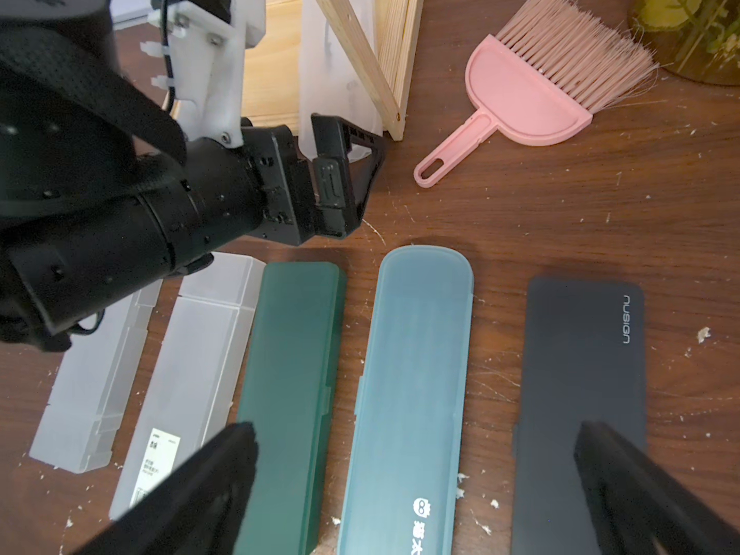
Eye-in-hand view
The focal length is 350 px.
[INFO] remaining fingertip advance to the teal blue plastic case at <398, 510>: 69 mm
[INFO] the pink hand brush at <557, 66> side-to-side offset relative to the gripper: 133 mm right
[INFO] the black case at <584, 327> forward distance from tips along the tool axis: 114 mm
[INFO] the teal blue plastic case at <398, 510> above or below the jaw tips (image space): below
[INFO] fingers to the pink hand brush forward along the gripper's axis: 270 mm
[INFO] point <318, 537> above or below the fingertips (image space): below
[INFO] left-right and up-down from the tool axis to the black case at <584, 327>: 116 mm right, 54 mm down
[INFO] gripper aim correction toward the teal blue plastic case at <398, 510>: 1 mm left, 158 mm down
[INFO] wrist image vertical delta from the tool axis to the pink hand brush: 83 mm up
